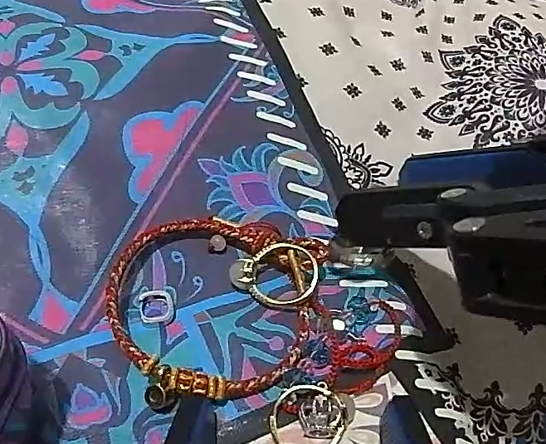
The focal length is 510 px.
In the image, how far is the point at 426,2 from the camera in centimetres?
25.0

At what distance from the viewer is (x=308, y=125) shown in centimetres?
19.0

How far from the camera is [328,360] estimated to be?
0.439ft

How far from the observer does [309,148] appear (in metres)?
0.185

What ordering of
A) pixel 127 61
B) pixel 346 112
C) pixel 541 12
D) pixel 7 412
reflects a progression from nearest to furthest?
pixel 7 412, pixel 127 61, pixel 346 112, pixel 541 12

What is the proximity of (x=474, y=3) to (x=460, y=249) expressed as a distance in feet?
0.690

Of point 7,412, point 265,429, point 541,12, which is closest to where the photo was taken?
point 7,412

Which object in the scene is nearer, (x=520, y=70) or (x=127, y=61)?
(x=127, y=61)

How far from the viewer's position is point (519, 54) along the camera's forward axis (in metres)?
0.212

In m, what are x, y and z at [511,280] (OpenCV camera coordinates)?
(0.044, 0.010, 0.086)

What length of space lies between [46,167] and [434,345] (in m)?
0.133

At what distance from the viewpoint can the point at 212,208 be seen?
0.163 metres

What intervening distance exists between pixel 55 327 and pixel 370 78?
0.158 meters

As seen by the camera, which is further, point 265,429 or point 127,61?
point 127,61

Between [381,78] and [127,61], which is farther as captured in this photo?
[381,78]

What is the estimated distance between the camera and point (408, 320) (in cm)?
14.8

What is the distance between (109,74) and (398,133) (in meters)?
0.115

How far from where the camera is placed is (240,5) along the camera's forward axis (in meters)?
0.211

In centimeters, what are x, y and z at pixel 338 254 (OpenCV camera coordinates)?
(2.1, 1.0, 16.4)

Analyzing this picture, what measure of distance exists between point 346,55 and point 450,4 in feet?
0.295

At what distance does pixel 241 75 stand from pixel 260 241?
71 millimetres

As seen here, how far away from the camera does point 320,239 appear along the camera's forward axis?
16.6 centimetres

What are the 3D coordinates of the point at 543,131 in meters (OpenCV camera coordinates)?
(0.109, -0.040, 0.186)
